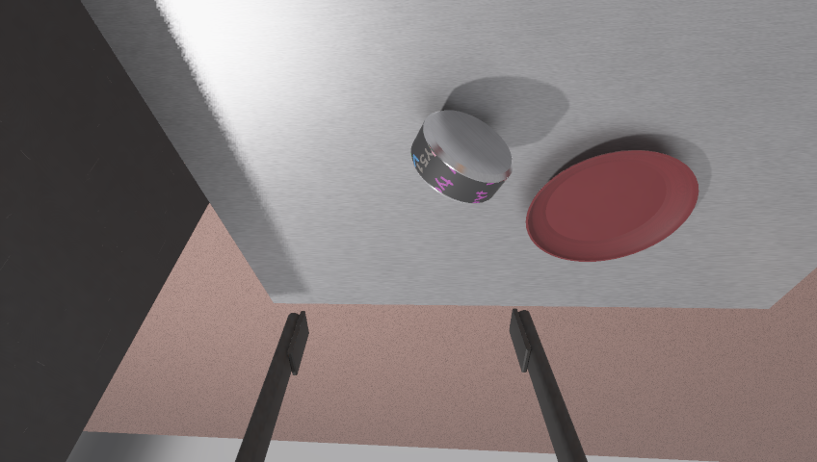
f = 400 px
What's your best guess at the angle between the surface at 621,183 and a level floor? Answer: 0 degrees
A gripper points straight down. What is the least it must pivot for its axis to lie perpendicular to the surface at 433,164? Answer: 43 degrees
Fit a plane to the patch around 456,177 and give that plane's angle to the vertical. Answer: 76 degrees
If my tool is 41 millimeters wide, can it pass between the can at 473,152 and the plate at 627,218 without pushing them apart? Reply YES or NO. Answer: YES
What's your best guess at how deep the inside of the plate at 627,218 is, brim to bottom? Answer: 14 millimeters
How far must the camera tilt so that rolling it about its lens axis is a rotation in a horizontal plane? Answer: 49 degrees
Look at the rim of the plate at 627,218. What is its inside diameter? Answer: 161 millimeters
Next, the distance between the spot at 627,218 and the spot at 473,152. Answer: 229 millimeters
